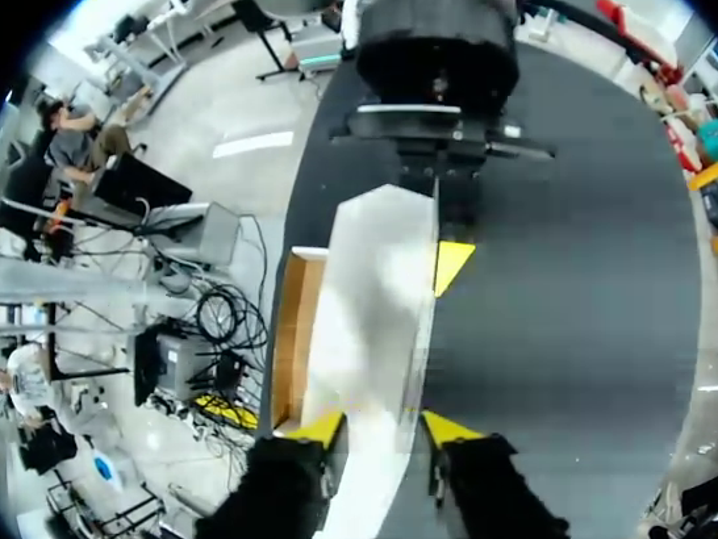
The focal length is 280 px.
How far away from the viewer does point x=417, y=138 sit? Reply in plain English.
The depth of point x=417, y=138 is 140 millimeters.
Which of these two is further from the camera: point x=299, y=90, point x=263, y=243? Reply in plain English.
Between point x=299, y=90 and point x=263, y=243, the one lying at greater depth is point x=299, y=90.
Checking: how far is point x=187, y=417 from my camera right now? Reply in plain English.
The z-distance from the camera to point x=187, y=417 is 1098 millimeters.
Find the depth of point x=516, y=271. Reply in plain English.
The distance from the camera to point x=516, y=271 is 268 millimeters.
